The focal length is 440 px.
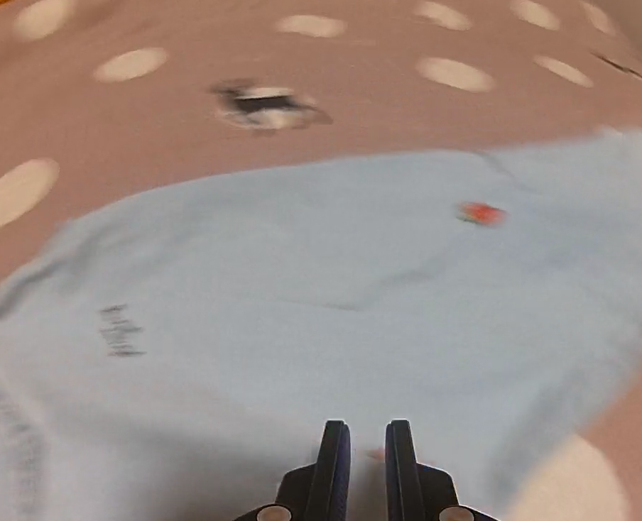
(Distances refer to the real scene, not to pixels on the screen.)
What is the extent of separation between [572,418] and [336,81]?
12.25 inches

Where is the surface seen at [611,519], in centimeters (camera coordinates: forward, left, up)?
(13.1, -12.2, -10.8)

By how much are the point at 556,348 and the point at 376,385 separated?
0.311ft

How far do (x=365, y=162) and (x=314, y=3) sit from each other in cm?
31.8

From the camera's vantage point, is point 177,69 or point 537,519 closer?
point 537,519

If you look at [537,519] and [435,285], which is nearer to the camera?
[537,519]

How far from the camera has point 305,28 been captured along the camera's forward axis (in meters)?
0.430

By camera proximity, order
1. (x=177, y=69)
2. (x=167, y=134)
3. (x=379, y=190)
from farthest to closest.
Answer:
1. (x=177, y=69)
2. (x=167, y=134)
3. (x=379, y=190)

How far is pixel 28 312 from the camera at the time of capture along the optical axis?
0.175 meters

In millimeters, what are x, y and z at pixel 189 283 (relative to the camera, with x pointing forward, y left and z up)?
(199, 62, -10)

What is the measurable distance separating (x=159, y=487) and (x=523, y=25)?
677 millimetres

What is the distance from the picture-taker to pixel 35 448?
0.139 meters

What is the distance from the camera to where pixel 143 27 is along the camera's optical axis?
0.402 m

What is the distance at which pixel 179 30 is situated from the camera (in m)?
0.410

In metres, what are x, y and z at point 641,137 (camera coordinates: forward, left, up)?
(0.357, -0.327, 0.144)

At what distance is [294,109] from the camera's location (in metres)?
0.318

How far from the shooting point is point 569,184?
276 millimetres

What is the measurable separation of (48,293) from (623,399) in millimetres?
289

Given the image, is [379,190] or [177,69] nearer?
[379,190]

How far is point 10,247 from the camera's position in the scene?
21.4cm

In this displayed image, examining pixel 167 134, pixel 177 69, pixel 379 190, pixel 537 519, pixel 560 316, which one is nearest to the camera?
pixel 537 519

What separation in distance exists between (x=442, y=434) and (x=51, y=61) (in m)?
0.491

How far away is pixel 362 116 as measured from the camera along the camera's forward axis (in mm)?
318
